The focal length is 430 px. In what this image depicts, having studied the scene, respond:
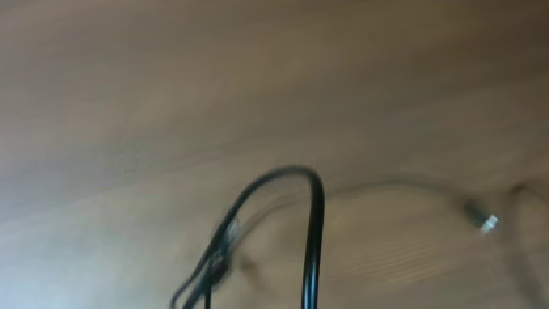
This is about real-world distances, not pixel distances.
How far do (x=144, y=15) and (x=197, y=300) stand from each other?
0.287 metres

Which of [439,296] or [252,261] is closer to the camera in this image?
[439,296]

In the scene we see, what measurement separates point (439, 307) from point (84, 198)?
31.7cm

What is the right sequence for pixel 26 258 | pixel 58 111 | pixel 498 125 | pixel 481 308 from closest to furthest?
pixel 481 308 < pixel 498 125 < pixel 26 258 < pixel 58 111

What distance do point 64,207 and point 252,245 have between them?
175 mm

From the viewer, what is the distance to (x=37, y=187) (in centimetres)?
40.5

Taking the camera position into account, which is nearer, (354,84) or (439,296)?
(439,296)

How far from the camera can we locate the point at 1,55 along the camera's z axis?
1.512ft

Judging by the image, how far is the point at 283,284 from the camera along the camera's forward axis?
0.338 meters

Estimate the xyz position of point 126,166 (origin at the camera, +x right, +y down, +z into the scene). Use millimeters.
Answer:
(-132, 12, 396)

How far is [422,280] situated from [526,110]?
0.174m

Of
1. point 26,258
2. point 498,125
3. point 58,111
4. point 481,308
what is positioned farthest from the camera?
point 58,111

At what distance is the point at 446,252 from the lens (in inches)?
12.79

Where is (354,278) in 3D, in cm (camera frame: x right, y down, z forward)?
(6.4, 9.9, 33.1)

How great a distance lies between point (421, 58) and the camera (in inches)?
15.11

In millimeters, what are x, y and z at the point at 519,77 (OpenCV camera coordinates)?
(217, -68, 362)

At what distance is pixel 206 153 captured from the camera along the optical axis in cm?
38.8

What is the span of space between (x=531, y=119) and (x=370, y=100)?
0.139 m

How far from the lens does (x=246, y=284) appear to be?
1.127 feet

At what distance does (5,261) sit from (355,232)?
0.306m

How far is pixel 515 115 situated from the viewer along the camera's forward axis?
351 millimetres

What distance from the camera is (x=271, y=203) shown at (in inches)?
14.27

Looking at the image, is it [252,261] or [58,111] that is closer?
[252,261]
